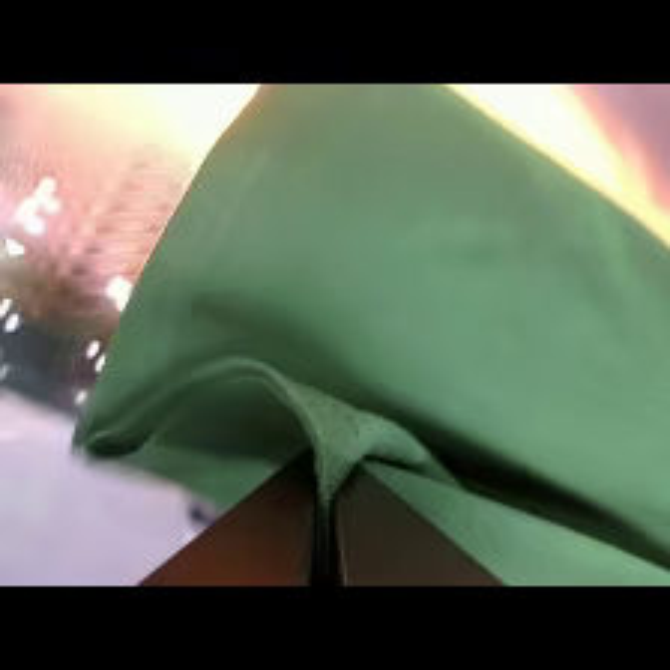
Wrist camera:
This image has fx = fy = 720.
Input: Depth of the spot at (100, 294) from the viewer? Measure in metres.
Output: 0.243 metres
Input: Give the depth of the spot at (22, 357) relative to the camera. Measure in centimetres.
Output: 23.8 centimetres
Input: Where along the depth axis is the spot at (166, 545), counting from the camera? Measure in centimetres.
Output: 28.0 centimetres
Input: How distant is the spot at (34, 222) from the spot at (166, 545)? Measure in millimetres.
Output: 132 millimetres
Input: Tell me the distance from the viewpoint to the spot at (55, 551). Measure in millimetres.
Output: 263 millimetres
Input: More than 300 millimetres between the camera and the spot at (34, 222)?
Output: no
